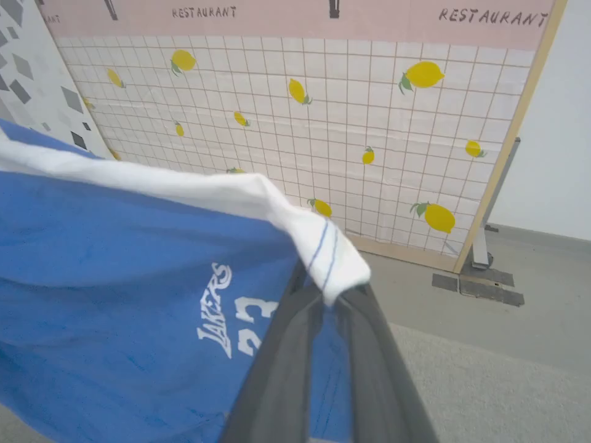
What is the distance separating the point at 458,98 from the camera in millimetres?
589

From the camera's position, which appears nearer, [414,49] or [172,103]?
[414,49]

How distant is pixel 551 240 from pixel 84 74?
1546mm

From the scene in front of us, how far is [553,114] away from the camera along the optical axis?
0.672 metres

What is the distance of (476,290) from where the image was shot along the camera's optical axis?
2.744 ft

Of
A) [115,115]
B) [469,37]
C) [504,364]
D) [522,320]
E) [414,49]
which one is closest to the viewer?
[504,364]

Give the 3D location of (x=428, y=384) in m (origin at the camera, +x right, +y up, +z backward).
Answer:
(0.159, -0.195, -0.350)

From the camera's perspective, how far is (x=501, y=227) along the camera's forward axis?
0.920 metres

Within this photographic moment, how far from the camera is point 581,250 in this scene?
0.848 m

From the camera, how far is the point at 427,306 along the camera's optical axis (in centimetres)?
82.1

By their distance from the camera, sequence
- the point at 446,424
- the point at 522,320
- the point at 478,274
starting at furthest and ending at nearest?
the point at 478,274 > the point at 522,320 > the point at 446,424

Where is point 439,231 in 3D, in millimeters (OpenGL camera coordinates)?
(397, -27, -807)

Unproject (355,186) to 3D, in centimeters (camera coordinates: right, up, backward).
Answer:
(16.8, 9.8, -83.4)

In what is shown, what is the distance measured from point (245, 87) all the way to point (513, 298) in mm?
924

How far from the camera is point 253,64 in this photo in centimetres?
72.9

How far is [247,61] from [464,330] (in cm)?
86.8

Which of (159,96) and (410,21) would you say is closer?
(410,21)

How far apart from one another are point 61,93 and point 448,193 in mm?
1289

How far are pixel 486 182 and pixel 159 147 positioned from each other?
1.006m

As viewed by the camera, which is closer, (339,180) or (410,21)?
(410,21)

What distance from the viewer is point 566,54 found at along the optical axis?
59.4 cm

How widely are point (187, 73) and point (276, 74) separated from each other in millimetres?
264

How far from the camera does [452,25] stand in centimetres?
52.1
